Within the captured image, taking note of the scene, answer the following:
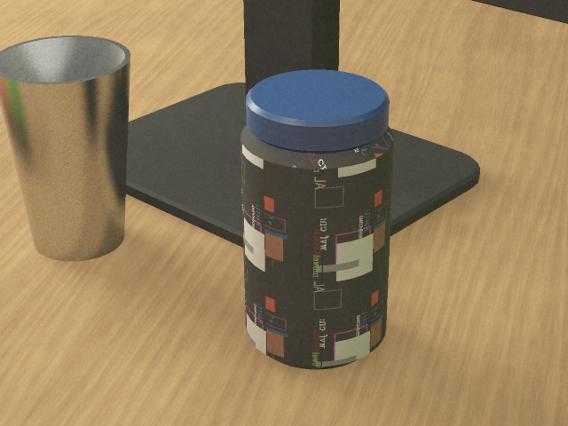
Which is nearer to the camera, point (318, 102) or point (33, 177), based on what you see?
point (318, 102)

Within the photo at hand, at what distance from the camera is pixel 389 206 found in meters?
0.524

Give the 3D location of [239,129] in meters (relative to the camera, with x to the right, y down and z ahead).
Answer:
(-0.029, -0.055, 0.766)

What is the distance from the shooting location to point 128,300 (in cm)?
60.0

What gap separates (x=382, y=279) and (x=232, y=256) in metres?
0.127

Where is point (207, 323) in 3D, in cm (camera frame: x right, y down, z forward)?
(-3.8, 5.5, 58.0)

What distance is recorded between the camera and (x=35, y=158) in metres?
0.602

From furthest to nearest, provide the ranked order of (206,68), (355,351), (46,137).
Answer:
1. (206,68)
2. (46,137)
3. (355,351)

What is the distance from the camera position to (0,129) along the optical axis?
0.793 meters

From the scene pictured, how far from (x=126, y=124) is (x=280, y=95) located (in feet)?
0.452

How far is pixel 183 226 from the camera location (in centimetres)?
66.9

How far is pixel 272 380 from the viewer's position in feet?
1.765

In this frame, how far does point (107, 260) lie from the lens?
63.6 centimetres

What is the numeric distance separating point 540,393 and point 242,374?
13.6 centimetres

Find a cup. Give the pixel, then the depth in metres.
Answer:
(69, 140), 0.594 metres

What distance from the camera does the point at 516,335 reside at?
22.39 inches

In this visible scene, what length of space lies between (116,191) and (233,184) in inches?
3.54

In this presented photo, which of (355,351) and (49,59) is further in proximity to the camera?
(49,59)
